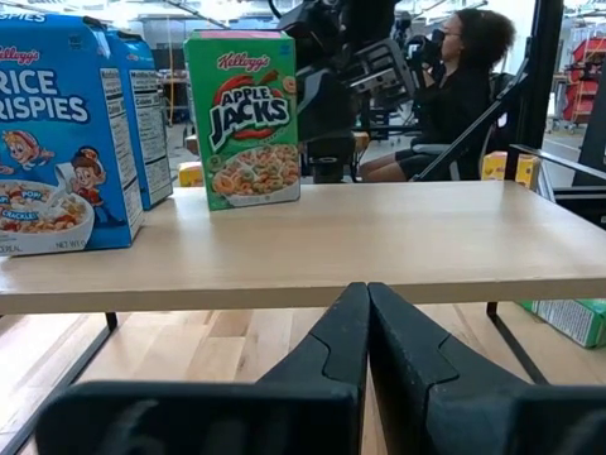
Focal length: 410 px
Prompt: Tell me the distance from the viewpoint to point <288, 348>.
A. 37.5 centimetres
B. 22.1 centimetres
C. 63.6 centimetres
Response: A

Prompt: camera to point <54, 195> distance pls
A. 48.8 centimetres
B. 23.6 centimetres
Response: B

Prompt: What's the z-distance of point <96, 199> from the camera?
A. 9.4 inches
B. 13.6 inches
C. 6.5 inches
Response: A

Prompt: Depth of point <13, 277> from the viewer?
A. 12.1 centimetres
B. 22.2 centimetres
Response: B

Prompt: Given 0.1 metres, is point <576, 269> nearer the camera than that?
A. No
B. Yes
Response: A

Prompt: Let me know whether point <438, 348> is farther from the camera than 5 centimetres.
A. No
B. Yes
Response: B

